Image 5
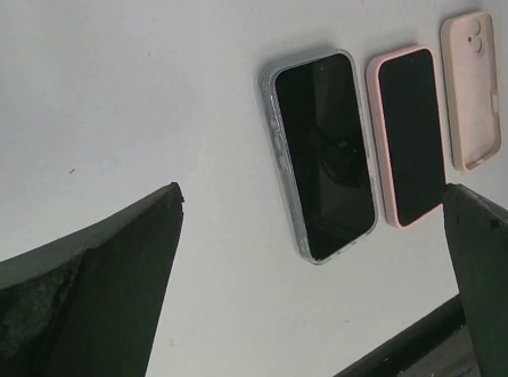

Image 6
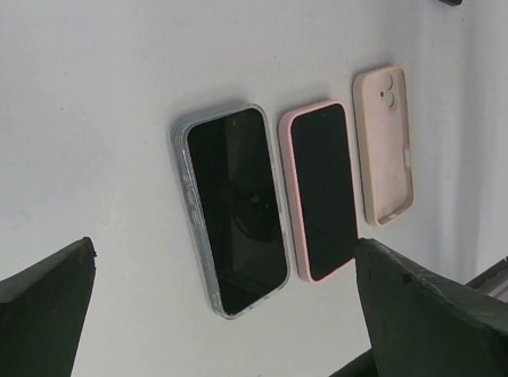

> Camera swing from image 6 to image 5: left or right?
left
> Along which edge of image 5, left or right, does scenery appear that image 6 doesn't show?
left
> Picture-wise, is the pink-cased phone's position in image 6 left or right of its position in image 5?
left
